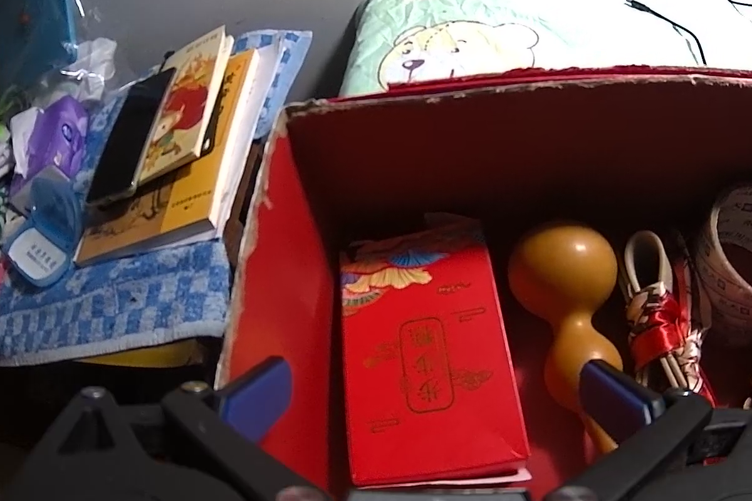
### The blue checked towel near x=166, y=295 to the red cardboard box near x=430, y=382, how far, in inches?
about 9.9 in

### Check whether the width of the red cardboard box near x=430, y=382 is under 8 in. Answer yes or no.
yes

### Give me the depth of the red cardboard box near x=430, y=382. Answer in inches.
about 8.3 in

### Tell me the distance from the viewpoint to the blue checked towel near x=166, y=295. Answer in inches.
about 13.1 in

